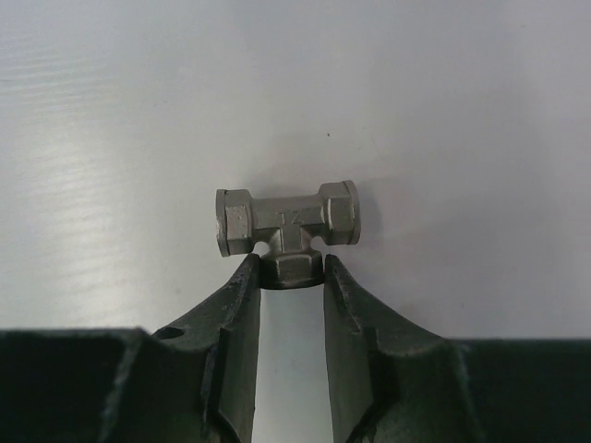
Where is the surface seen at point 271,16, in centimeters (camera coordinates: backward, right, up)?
(-16.3, -1.2, 9.4)

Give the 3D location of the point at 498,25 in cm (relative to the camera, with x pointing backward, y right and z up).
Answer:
(-17.7, 9.9, 9.7)

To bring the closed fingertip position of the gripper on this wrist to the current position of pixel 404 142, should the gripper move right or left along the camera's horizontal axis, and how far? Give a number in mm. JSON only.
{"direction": "right", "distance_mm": 52}

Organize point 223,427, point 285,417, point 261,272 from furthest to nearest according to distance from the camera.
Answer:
point 285,417 → point 261,272 → point 223,427

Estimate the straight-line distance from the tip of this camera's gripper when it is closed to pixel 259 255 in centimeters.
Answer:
1.6

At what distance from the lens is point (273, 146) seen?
162mm

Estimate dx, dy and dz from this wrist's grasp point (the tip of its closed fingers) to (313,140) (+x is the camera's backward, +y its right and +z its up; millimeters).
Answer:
(-15, 9, 54)

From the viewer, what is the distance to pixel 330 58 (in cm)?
16.6

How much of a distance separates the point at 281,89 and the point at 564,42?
0.147 meters

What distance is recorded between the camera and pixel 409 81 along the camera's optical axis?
171 mm

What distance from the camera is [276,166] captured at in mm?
162

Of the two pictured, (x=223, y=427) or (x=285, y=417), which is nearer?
(x=223, y=427)

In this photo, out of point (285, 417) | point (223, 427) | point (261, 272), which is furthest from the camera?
point (285, 417)

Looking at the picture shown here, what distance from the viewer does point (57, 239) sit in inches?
5.91

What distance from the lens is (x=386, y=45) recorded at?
0.556ft

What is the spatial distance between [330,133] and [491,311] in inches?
4.55

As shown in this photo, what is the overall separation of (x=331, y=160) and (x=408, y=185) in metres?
0.039

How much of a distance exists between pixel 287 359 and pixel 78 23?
17.2 centimetres

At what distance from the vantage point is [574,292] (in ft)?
0.587

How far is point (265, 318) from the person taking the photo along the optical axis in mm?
160

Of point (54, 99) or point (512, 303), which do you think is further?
point (512, 303)

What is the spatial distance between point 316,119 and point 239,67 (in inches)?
1.62

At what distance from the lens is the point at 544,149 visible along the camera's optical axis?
0.179 meters

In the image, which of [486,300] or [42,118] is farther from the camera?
[486,300]

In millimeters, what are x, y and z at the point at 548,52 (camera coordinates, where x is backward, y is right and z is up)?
(-180, 126, 85)

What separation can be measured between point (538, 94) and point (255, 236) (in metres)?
0.160

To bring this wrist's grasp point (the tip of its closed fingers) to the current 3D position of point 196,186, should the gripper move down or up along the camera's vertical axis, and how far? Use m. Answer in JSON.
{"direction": "up", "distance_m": 0.032}
